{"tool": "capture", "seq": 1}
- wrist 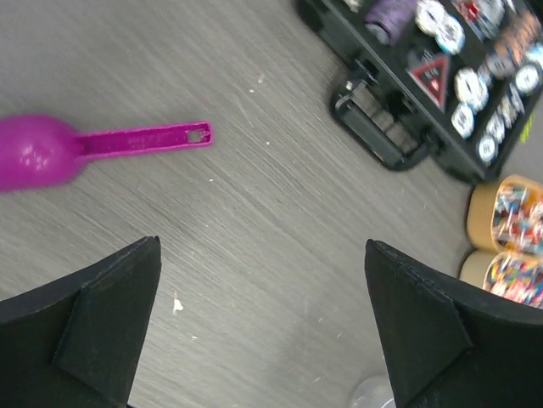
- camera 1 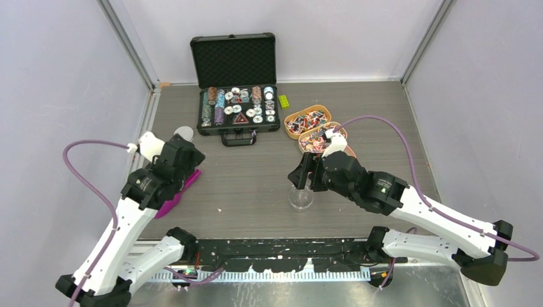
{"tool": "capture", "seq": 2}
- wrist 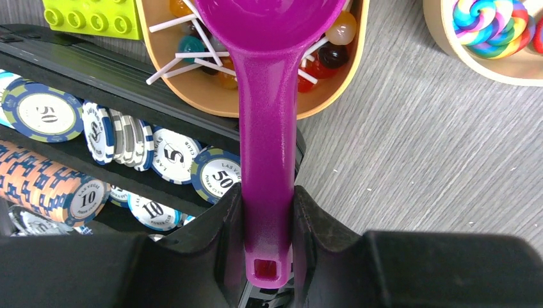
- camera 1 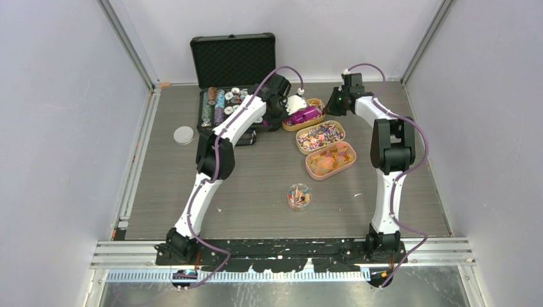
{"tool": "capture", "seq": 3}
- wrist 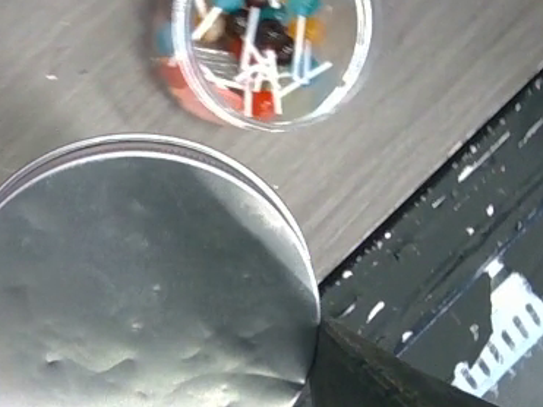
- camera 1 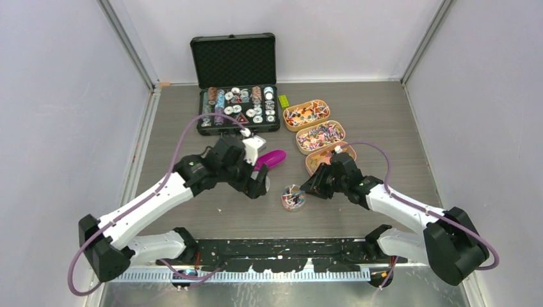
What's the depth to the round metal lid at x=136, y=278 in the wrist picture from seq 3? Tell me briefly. Maybe 13.0 centimeters.
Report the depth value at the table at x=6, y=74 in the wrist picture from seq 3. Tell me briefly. Approximately 27.1 centimeters.
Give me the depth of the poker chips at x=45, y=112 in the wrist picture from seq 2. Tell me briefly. Maybe 16.5 centimeters.
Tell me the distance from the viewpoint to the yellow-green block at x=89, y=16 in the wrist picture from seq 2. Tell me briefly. Roughly 16.3 centimeters from the viewpoint.
